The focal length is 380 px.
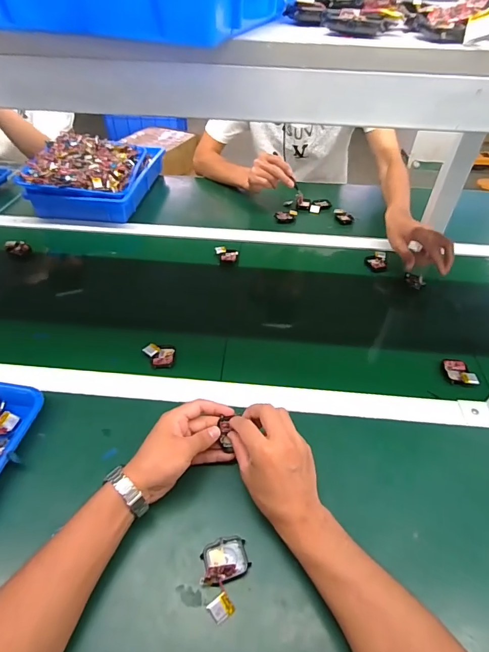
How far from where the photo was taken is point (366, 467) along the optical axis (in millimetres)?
490

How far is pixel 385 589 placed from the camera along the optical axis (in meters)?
0.34

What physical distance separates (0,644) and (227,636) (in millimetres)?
193

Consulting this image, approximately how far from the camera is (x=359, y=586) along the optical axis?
338mm

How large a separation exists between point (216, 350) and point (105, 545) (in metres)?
0.31

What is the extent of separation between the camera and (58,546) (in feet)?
1.18

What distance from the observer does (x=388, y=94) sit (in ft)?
0.99

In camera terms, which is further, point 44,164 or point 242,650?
point 44,164

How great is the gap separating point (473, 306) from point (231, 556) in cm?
74.5

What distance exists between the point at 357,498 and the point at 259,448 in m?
0.17

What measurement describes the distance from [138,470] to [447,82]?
0.45 meters

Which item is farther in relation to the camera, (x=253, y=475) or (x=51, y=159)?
(x=51, y=159)

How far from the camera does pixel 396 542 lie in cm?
42.4

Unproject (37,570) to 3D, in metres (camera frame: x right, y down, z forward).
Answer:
(-0.187, 0.221, 0.343)

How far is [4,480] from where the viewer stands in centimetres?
43.5

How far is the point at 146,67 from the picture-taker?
291 millimetres

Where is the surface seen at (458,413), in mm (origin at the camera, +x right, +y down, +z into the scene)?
(302, 123, 534)

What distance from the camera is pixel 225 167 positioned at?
102.6cm

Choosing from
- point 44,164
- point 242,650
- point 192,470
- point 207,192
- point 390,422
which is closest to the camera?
point 242,650

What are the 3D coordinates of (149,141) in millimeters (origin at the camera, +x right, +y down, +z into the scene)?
(-598, -1160, 2382)

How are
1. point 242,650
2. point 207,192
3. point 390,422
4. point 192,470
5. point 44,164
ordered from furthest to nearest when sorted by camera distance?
point 207,192 > point 44,164 > point 390,422 > point 192,470 > point 242,650

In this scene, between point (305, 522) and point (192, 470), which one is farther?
point (192, 470)

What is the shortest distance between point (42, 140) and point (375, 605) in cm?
113.8
